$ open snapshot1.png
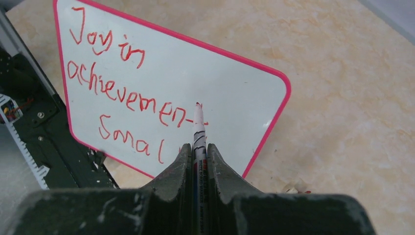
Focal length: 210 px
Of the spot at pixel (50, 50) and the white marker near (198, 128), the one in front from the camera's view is the white marker near (198, 128).
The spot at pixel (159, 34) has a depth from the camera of 268 mm.
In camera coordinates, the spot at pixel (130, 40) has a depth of 285 mm.
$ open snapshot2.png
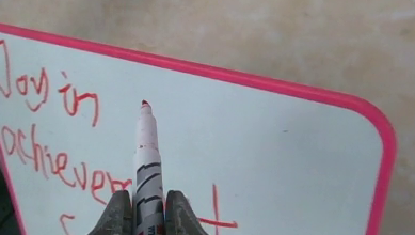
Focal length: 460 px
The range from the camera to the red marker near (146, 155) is 155 mm.
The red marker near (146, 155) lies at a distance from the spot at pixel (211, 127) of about 129 mm.
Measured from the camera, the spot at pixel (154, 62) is 284 mm away.
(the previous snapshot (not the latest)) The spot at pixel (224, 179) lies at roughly 85 mm from the camera.
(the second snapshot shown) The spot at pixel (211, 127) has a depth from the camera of 282 mm.
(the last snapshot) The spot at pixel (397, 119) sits 435 mm from the camera.
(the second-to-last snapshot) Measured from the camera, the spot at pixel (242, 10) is 522 mm away.
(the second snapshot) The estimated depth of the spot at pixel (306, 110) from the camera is 243 mm.
